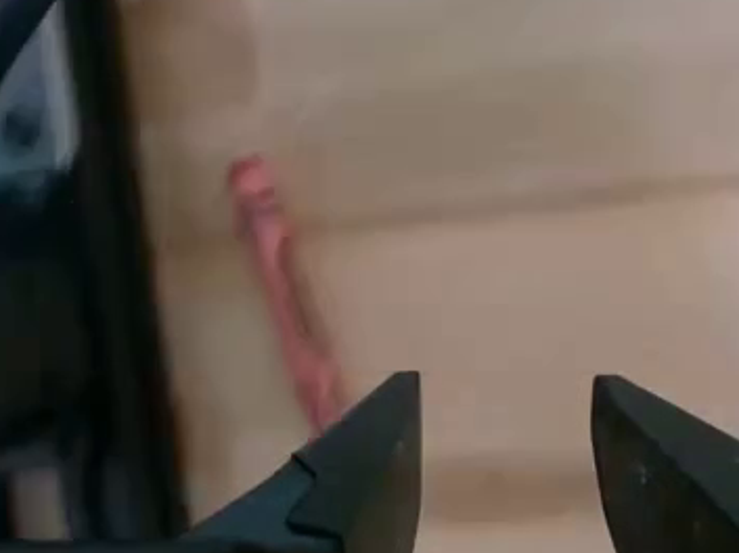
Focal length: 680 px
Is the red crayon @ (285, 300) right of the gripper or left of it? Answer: left
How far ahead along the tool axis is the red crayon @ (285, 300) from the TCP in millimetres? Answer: 54 millimeters
